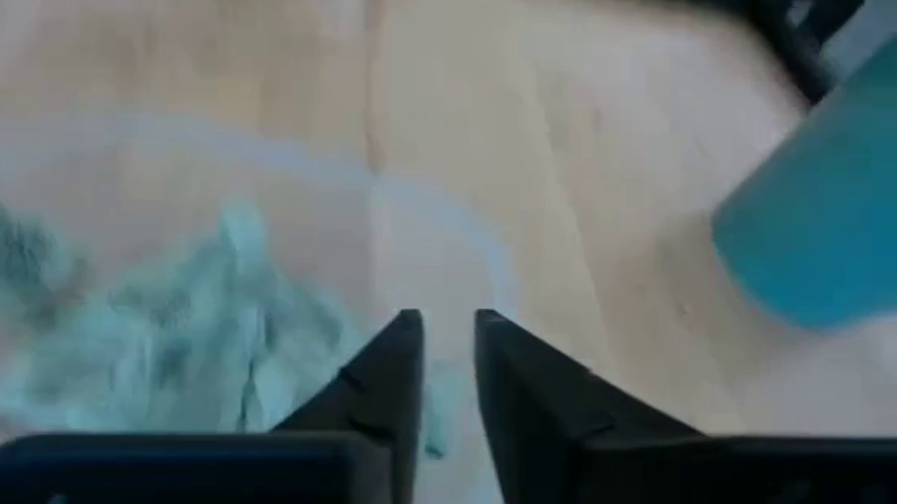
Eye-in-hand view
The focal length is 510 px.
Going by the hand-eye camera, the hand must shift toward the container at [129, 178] up.
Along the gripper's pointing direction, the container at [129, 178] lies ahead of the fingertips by 9.1 cm.
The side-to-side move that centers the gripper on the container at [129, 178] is 11.1 cm to the left.
